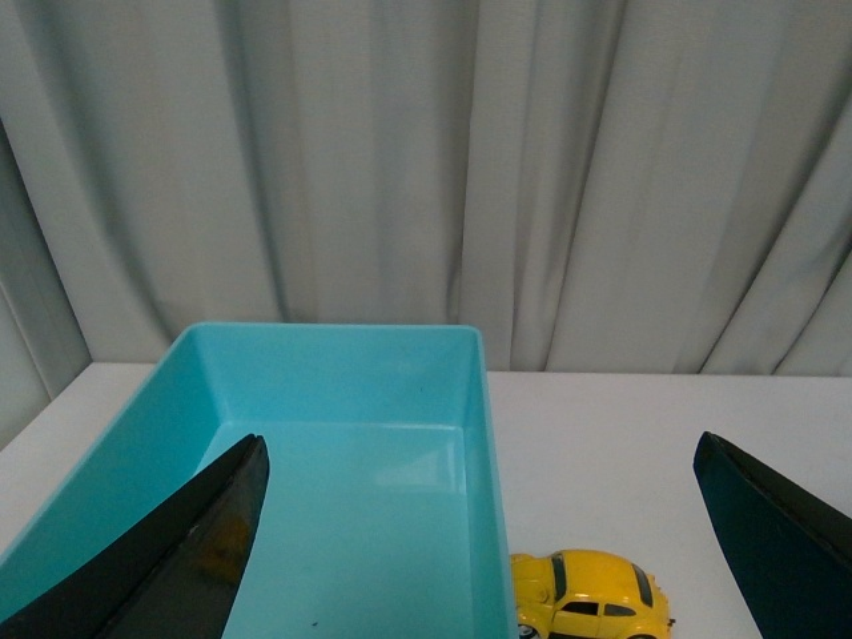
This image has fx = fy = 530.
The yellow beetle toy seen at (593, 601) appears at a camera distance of 11.8 inches.
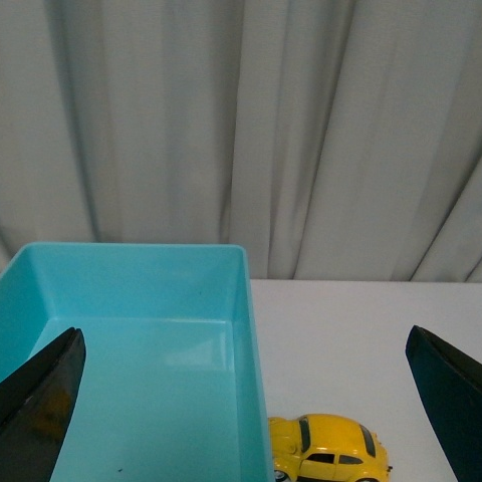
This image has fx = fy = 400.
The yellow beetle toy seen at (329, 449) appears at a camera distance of 11.8 inches.
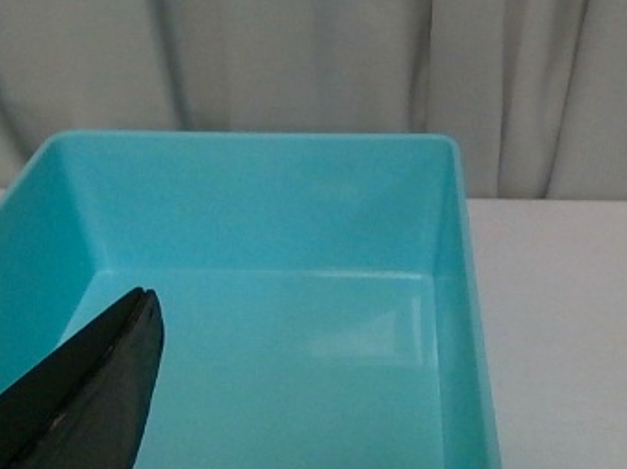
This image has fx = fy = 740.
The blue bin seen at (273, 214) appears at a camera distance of 17.8 inches.
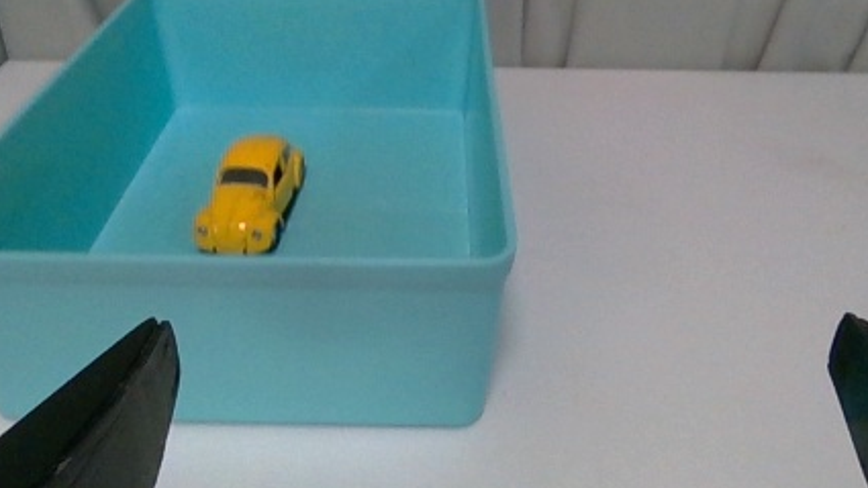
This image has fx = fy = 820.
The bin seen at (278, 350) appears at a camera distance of 13.5 inches.
